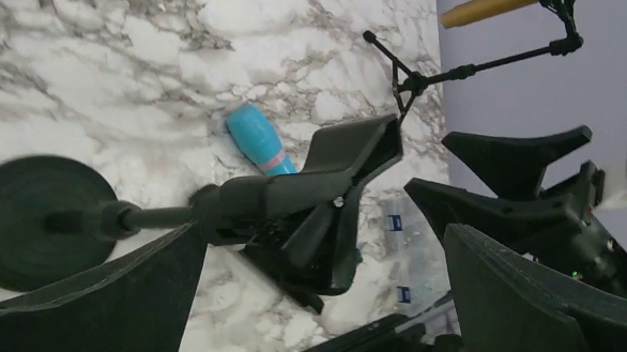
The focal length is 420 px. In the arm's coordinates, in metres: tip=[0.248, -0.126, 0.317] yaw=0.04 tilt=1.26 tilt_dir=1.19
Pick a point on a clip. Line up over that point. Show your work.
Clip: at (333, 186)
Going straight down, the gripper lands at: (327, 233)
Gap right in the picture: about -0.006 m
Gap up in the picture: about 0.015 m
Picture right, in the arm's axes = (cos(yaw), sin(yaw)) = (cos(0.04), sin(0.04)) = (0.999, 0.040)
Picture up, in the arm's axes = (-sin(yaw), cos(yaw)) = (-0.040, 0.999)
Move = gap right * picture right + gap up * picture up = -0.006 * (0.999, 0.040) + 0.015 * (-0.040, 0.999) = (-0.007, 0.015) m
New position = tip + move = (0.248, -0.126) + (-0.007, 0.015) = (0.241, -0.111) m
Length of the move = sqrt((-0.007)^2 + 0.015^2) = 0.017 m
Already lined up (within 0.02 m)? 0.017 < 0.02, so yes
